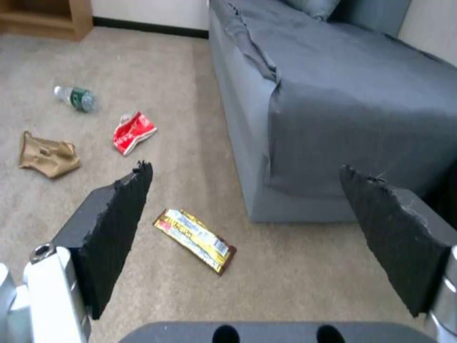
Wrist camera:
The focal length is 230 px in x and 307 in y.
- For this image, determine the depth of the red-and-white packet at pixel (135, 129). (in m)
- 0.817 m
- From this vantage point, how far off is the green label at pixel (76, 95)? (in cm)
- 85.8 cm
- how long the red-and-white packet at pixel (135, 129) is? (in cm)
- 14.7 cm
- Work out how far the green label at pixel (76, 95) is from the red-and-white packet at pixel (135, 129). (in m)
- 0.264 m
